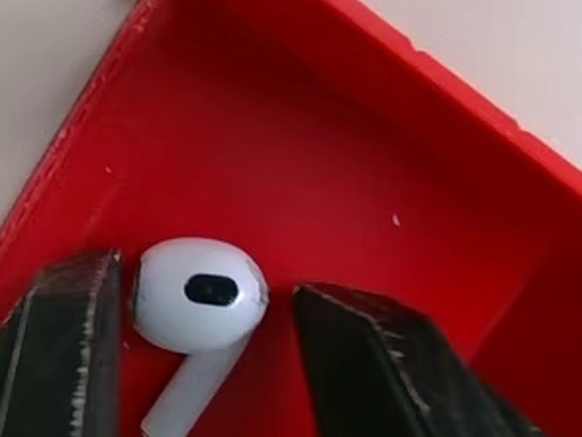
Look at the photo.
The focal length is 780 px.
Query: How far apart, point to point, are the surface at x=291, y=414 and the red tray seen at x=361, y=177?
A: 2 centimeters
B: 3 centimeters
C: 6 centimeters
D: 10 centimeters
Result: B
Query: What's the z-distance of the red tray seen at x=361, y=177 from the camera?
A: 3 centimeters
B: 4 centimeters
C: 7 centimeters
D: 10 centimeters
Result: D
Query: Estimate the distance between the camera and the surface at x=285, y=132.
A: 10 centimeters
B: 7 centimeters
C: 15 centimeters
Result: A
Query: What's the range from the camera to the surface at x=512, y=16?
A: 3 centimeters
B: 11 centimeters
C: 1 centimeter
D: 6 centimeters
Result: B
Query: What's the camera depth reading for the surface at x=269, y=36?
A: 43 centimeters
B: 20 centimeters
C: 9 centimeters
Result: C
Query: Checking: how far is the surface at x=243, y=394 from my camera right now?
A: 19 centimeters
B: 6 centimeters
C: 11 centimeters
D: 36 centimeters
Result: C
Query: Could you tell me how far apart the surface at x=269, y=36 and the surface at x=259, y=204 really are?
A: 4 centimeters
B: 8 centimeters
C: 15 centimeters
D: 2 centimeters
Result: D
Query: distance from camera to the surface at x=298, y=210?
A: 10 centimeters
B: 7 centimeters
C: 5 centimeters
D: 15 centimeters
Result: A
